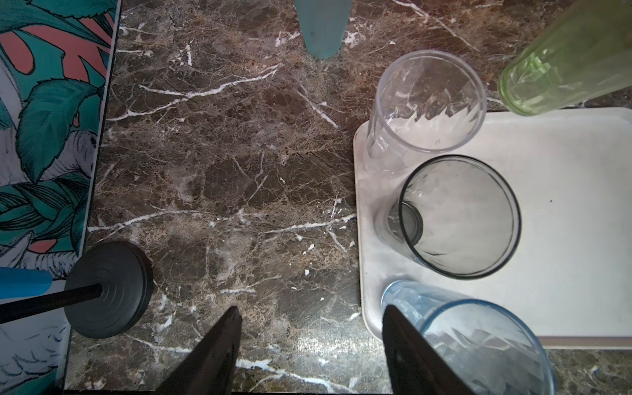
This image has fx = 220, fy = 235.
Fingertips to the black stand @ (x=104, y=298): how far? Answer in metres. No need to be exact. 0.33 metres
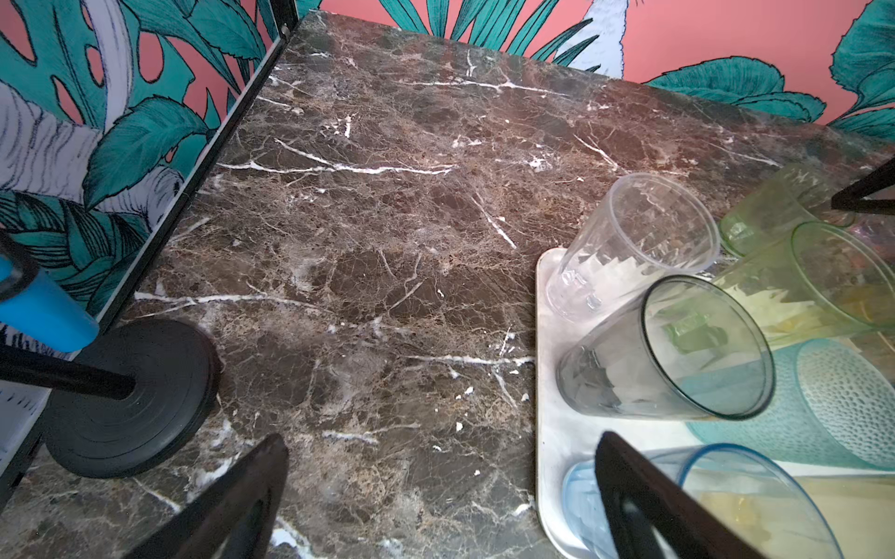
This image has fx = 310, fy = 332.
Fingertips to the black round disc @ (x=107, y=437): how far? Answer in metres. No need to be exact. 0.29 metres
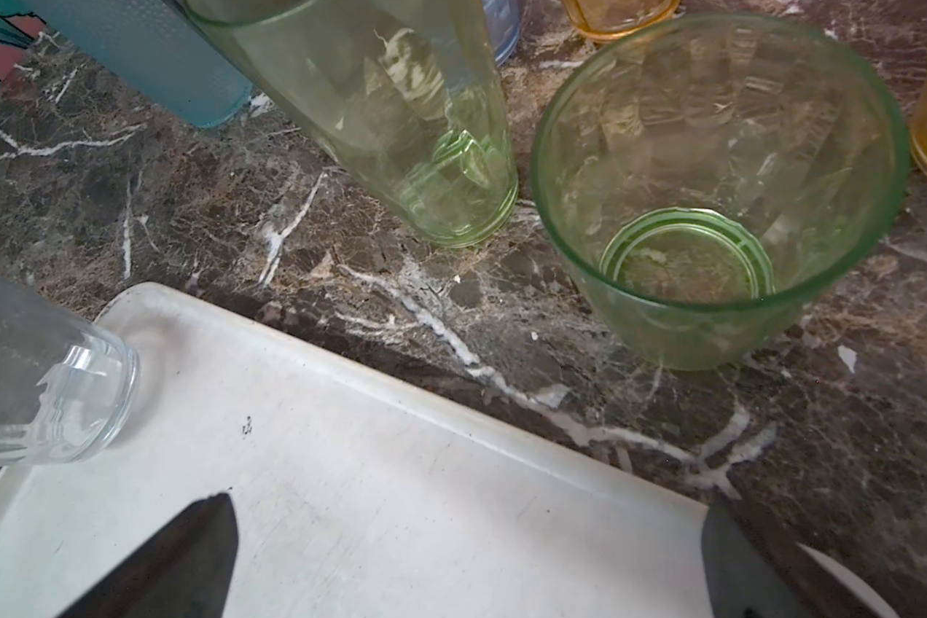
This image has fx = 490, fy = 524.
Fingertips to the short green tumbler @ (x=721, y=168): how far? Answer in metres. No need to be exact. 0.15 metres
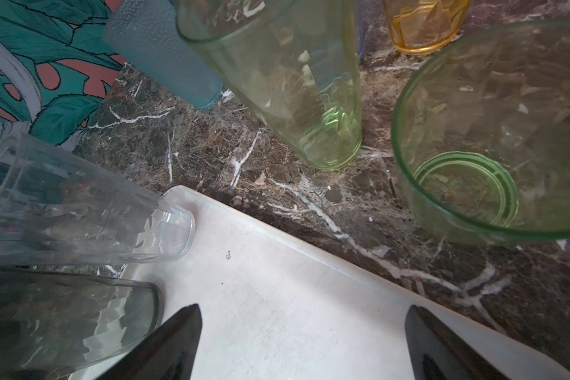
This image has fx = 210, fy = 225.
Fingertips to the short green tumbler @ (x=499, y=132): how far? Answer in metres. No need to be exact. 0.15 metres
